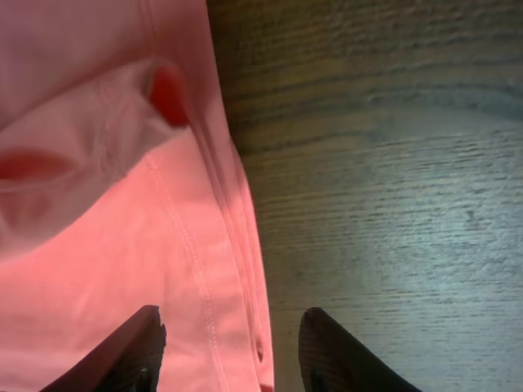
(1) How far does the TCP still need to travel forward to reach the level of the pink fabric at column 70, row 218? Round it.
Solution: 0.05 m
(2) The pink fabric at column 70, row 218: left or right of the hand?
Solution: left
